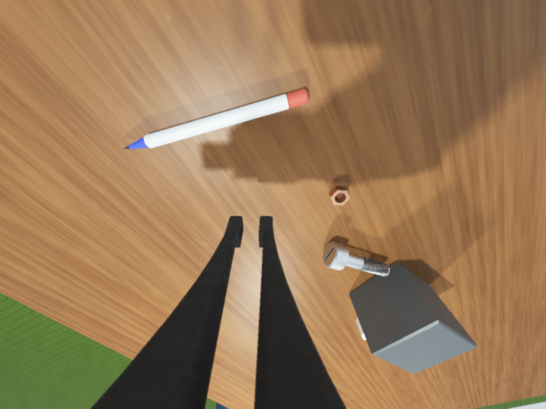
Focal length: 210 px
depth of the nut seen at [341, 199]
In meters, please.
0.16
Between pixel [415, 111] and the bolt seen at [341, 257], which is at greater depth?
bolt seen at [341, 257]
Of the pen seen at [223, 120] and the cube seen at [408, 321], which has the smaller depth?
pen
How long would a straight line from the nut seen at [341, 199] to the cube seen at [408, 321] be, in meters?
0.11
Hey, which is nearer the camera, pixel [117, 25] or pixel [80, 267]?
pixel [117, 25]
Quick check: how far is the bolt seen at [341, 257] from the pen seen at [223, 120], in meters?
0.13
